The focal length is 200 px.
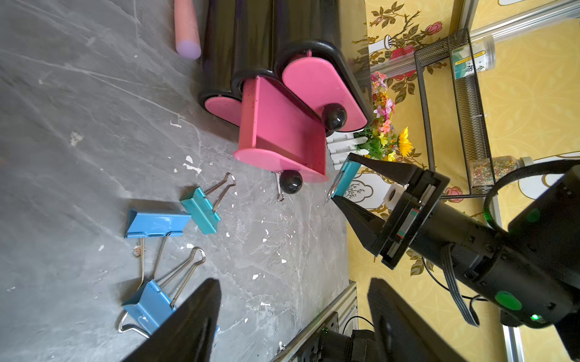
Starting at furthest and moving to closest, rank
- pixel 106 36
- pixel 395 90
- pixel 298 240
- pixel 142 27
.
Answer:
pixel 395 90 → pixel 298 240 → pixel 142 27 → pixel 106 36

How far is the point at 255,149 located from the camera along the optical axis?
192 millimetres

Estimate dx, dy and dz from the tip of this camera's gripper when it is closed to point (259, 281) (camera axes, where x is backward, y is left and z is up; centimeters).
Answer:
(-22.9, 5.1, -10.9)

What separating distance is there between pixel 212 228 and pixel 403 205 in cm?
21.2

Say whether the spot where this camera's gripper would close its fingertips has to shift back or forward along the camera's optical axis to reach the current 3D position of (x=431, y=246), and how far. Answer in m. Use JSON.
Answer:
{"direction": "forward", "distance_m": 0.100}

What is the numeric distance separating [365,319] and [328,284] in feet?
0.988

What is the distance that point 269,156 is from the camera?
208 mm

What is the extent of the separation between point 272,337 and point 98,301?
10.39 inches

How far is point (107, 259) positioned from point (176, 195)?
7.7 cm

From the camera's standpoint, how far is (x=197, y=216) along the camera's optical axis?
23.5cm

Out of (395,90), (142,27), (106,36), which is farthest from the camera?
(395,90)

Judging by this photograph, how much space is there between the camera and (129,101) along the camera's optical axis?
0.645ft

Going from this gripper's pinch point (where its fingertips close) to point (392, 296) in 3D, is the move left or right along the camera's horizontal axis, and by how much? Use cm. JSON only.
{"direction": "right", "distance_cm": 3.9}

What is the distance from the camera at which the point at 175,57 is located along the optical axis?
240 millimetres

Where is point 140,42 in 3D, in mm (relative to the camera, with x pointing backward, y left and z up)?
(-209, 157, 129)

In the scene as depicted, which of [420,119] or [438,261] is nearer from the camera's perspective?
[438,261]

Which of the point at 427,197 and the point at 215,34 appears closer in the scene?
the point at 427,197

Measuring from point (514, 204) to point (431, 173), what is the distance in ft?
1.958

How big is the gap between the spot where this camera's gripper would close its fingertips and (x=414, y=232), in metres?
0.152

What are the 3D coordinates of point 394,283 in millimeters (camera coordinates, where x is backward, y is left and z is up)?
(-675, -346, -338)

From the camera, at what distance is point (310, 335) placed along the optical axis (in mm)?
426

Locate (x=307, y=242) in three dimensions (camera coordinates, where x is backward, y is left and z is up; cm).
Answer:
(-46.9, -3.9, -14.5)

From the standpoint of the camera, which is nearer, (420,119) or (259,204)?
(259,204)

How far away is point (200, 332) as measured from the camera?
8.4 cm

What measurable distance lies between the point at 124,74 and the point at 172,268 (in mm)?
190

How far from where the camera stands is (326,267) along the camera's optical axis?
0.541m

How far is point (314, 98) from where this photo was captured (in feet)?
0.744
